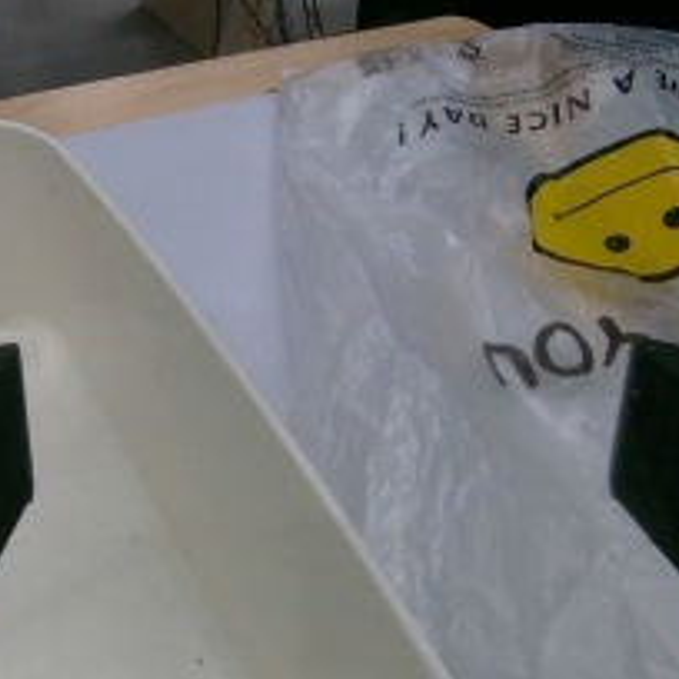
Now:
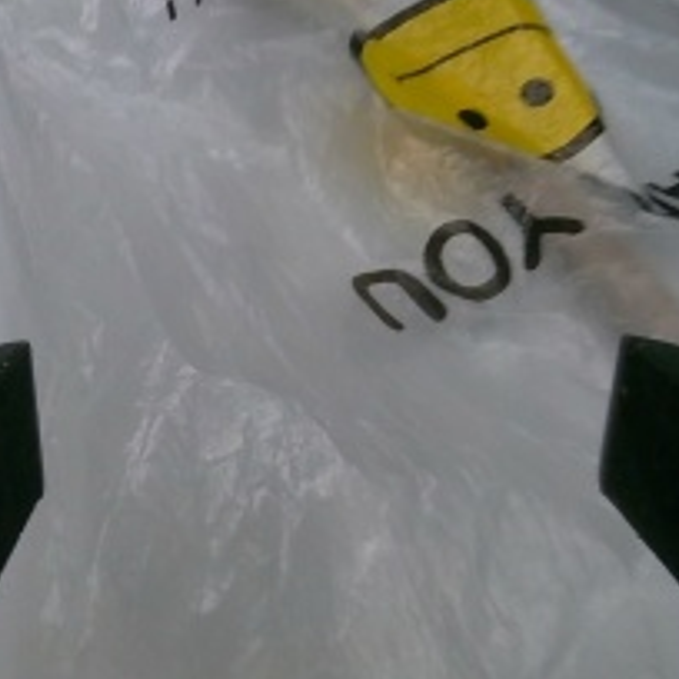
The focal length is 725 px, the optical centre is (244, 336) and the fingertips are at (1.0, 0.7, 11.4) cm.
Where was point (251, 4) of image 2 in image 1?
[462, 144]
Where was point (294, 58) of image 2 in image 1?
[486, 186]
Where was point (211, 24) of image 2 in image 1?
[429, 154]
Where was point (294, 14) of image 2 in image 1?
[493, 155]
